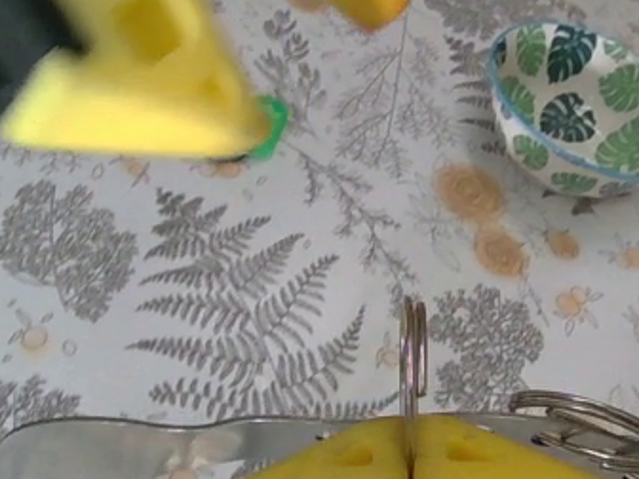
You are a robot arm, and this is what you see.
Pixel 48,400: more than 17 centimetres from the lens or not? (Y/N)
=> Y
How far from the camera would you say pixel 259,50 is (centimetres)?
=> Approximately 43 centimetres
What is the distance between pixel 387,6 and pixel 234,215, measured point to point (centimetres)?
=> Approximately 22 centimetres
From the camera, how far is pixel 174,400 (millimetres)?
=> Approximately 299 millimetres
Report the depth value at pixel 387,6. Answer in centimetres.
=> Approximately 15 centimetres
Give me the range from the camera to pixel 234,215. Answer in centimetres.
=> Approximately 36 centimetres
